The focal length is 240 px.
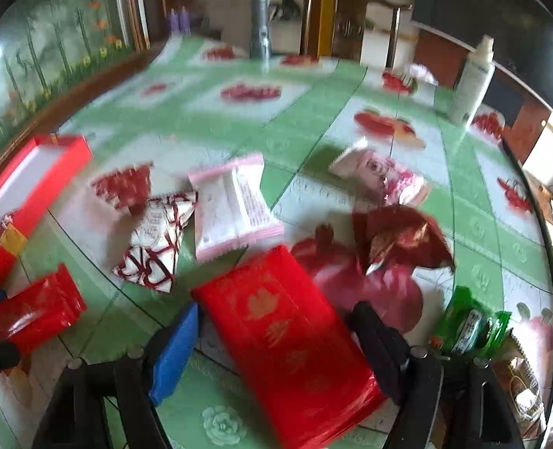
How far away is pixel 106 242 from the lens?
143mm

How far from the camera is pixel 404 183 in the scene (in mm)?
150

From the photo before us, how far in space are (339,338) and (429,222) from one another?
0.253 ft

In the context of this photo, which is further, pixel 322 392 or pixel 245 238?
pixel 245 238

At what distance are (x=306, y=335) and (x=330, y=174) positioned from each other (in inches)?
5.04

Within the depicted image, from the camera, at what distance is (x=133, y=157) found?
205 millimetres

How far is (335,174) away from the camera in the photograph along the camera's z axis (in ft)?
0.60

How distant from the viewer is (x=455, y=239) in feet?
0.48

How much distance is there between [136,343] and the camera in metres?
0.10

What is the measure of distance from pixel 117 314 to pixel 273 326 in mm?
96

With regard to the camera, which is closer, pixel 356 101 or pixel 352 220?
pixel 352 220

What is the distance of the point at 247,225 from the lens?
5.36 inches

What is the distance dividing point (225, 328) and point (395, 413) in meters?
0.10

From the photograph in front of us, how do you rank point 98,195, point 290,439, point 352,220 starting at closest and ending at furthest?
point 290,439 < point 352,220 < point 98,195

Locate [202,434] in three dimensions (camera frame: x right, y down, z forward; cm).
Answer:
(-3.6, 10.0, 7.7)

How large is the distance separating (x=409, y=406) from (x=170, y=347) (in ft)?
0.27

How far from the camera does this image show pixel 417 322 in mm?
111

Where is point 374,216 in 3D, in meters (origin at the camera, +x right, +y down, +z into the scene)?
(0.058, -0.005, 0.133)

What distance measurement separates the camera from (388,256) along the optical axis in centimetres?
11.8

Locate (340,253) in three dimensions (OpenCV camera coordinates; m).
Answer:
(0.039, 0.017, 0.140)

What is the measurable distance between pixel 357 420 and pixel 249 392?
0.176ft

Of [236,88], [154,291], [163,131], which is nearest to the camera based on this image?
[154,291]

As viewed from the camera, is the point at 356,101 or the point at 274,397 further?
the point at 356,101
